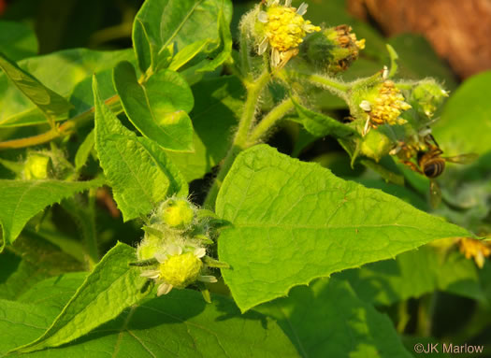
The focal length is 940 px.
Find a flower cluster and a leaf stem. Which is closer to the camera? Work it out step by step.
Flower cluster: at (175, 247), depth ~ 15.9 cm
Leaf stem: at (239, 135), depth ~ 19.8 cm
Depths: 15.9 < 19.8
Closer to the camera: flower cluster
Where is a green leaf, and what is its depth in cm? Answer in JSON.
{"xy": [149, 327], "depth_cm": 17.5}
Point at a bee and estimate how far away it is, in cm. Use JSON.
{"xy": [435, 165], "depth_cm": 21.8}
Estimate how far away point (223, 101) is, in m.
0.212
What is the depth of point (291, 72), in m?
0.194
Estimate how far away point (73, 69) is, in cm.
22.4
